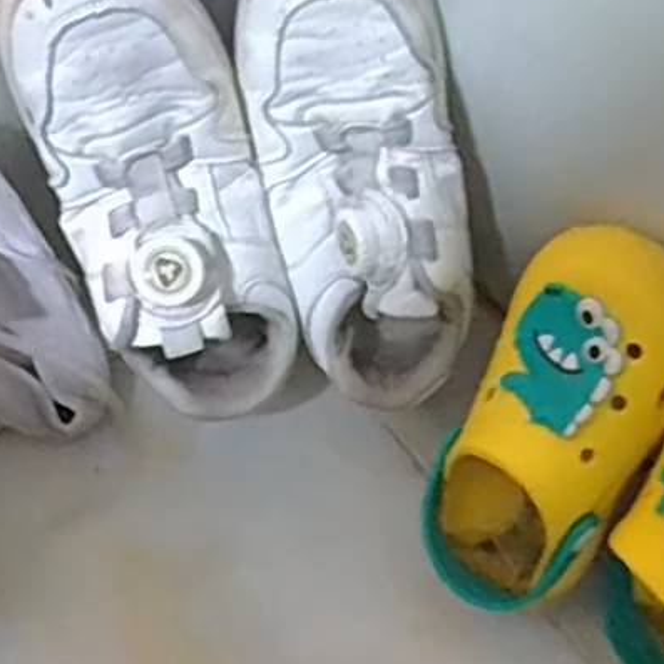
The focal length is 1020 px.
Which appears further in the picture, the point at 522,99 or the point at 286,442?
the point at 286,442

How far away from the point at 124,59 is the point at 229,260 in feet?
0.298

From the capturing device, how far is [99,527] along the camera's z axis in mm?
469

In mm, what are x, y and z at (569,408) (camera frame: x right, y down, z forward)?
(88, 29, 377)

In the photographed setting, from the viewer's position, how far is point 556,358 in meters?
0.384

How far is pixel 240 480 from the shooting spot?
0.483 meters

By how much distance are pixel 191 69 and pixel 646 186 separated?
177 mm

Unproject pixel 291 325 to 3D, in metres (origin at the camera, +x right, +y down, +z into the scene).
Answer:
(-0.018, -0.003, 0.464)

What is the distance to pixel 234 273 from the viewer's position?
0.433 meters

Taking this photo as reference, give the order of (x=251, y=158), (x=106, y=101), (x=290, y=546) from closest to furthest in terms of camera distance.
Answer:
(x=106, y=101)
(x=251, y=158)
(x=290, y=546)

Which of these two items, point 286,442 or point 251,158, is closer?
point 251,158

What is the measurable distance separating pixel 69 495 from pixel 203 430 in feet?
0.233

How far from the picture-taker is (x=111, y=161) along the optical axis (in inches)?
15.68

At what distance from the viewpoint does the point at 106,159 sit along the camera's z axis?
39.8 centimetres

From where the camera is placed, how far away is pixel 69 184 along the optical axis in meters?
0.408

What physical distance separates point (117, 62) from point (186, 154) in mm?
45

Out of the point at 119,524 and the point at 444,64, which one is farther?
the point at 119,524

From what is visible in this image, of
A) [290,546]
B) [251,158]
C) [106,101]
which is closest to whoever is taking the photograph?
[106,101]

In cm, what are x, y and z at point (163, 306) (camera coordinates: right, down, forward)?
(-6.7, -1.0, 41.4)

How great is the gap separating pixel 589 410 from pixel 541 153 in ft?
0.366

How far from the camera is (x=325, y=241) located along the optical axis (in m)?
0.442

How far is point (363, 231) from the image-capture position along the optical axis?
1.375 ft

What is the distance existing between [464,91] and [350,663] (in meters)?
0.266
